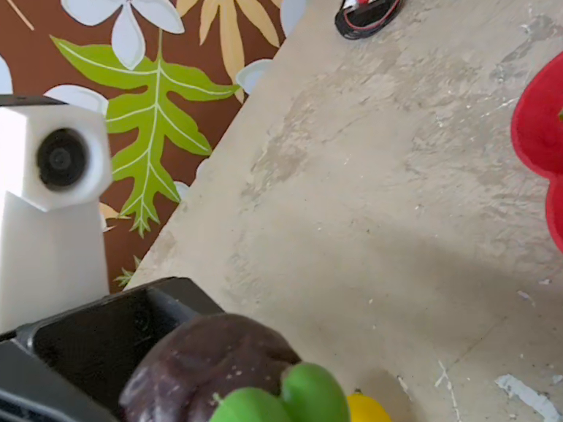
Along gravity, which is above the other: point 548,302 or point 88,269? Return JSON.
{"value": "point 88,269"}

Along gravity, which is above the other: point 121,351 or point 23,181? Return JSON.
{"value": "point 23,181"}

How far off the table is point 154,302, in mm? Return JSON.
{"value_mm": 185}

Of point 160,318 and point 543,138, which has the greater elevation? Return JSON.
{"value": "point 160,318"}

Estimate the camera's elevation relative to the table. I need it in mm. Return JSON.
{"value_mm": 288}

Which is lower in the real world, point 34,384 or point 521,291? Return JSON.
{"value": "point 521,291"}

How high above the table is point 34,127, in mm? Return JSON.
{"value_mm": 258}

